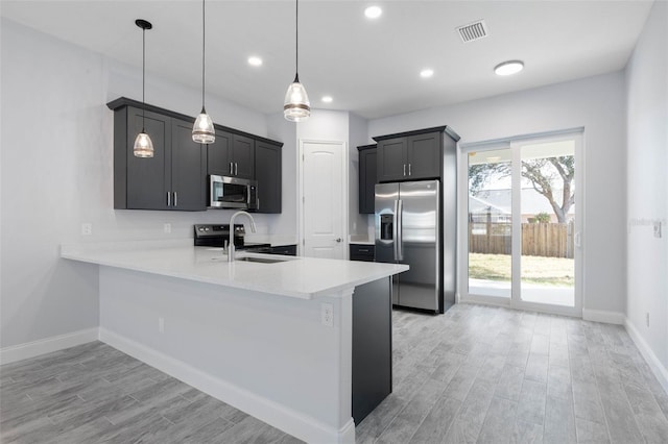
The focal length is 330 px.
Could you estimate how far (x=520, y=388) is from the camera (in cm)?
240

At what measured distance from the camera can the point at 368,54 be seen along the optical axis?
3471mm

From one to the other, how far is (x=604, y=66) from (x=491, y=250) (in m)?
2.52

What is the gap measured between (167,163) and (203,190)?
0.53 meters

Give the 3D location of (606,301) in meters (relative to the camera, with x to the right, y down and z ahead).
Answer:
(3.23, 0.94, 3.96)

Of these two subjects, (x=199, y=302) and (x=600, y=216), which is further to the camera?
(x=600, y=216)

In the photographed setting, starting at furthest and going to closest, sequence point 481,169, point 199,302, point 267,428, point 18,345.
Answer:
point 481,169 → point 18,345 → point 199,302 → point 267,428

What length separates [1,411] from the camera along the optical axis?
2.14 metres

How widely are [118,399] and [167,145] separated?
8.31 feet

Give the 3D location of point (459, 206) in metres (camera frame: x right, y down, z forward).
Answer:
(1.85, -0.22, 4.93)

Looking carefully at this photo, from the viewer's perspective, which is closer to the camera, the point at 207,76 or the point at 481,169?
the point at 207,76

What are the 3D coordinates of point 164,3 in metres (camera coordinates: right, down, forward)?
(-1.34, -1.73, 2.65)

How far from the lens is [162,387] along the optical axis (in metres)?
2.44

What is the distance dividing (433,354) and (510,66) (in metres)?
3.15

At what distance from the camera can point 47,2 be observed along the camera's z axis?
265cm

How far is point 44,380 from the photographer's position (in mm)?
2553

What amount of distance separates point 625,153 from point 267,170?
446cm

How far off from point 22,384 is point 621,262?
586cm

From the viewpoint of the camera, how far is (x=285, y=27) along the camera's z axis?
2.99 metres

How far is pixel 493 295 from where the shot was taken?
4.74 metres

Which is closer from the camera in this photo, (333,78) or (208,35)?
(208,35)

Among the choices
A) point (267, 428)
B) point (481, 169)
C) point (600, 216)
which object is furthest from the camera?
point (481, 169)

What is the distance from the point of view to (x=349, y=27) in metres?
2.98
